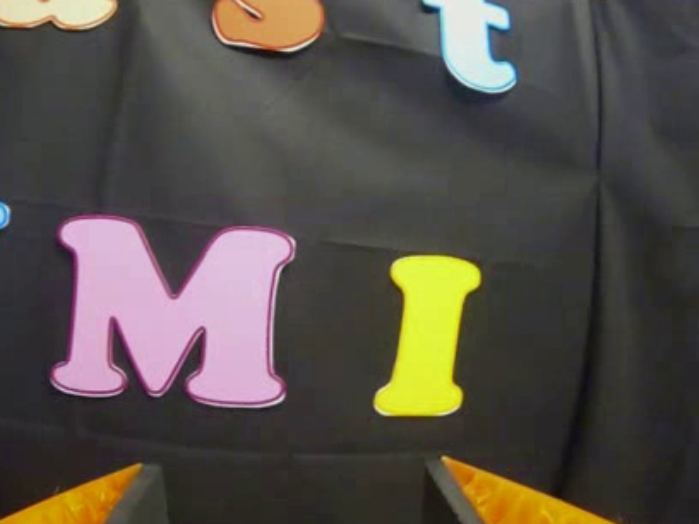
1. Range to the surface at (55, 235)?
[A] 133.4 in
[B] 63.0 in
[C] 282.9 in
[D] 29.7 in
[D]
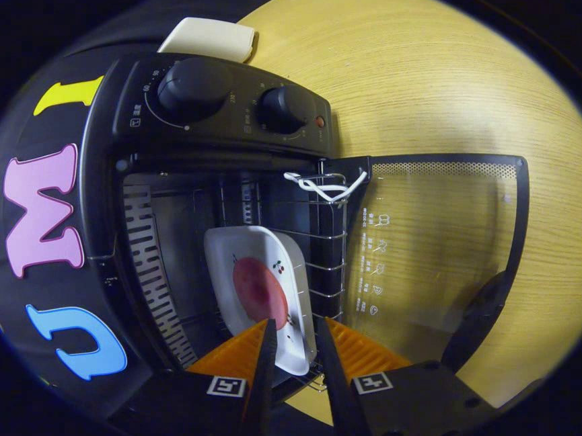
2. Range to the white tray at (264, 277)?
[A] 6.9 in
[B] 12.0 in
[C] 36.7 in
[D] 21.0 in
[A]
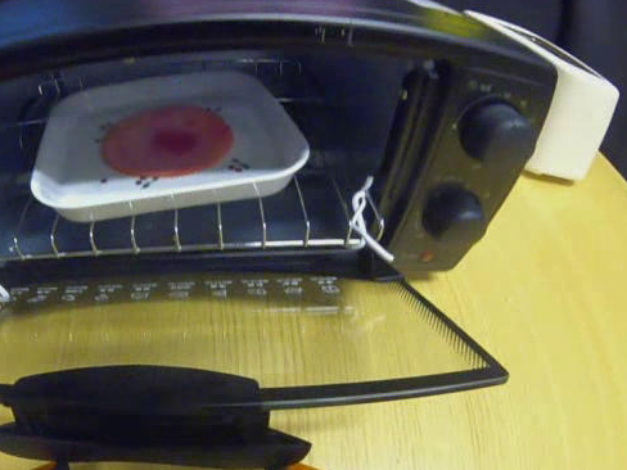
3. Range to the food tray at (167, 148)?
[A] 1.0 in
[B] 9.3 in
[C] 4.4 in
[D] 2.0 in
[B]
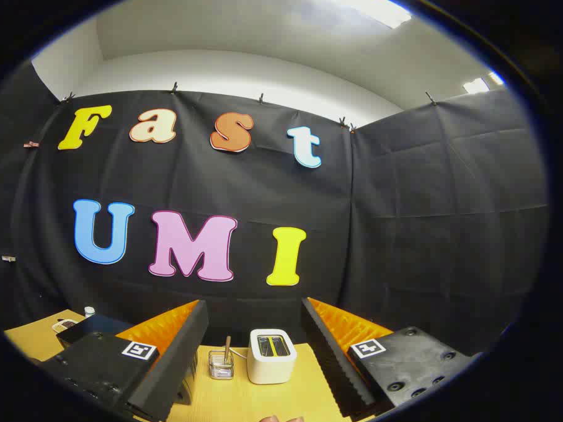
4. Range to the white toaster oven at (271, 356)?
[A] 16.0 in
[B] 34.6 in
[A]
